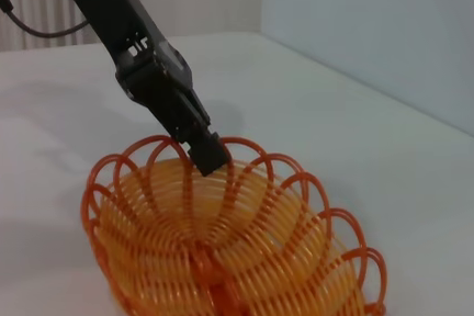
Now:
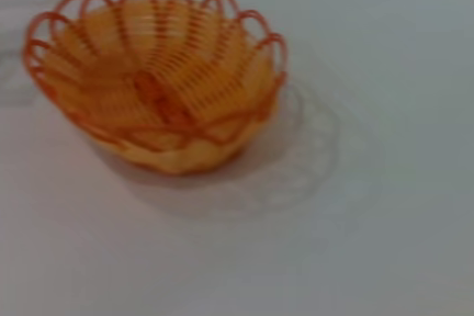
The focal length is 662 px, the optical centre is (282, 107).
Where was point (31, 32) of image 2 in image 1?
[95, 174]
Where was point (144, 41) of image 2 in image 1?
[208, 206]
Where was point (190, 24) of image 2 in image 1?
[264, 201]
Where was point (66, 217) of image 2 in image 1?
out of view
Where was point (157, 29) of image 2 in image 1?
[226, 196]
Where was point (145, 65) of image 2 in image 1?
[204, 236]
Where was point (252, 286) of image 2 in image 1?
out of view
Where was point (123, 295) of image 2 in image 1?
out of view
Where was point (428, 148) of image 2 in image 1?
out of view
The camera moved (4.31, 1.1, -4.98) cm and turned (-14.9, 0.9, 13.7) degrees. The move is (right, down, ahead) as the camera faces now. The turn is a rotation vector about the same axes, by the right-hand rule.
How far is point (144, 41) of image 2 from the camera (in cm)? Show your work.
In image 1: (208, 206)
Lens distortion: small
Without the rotation = (208, 206) rotated by (14.9, -0.9, -13.7) degrees = (203, 50)
Disparity in x = 203 - 144 = 59 px
Pixels from centre = 203 - 282 = -79 px
Depth = (focal length * move right - pixels from centre * move ahead) / disparity = (662 * 4.31 - (-79) * (-4.98)) / 59 = (2853.22 - 393.42) / 59 = 2459.8 / 59 = 41.7 cm
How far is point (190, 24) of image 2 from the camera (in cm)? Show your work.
In image 1: (264, 201)
Lens distortion: small
Without the rotation = (264, 201) rotated by (14.9, -0.9, -13.7) degrees = (256, 32)
Disparity in x = 256 - 190 = 66 px
Pixels from centre = 256 - 282 = -26 px
Depth = (focal length * move right - pixels from centre * move ahead) / disparity = (662 * 4.31 - (-26) * (-4.98)) / 66 = (2853.22 - 129.48) / 66 = 2723.74 / 66 = 41.3 cm
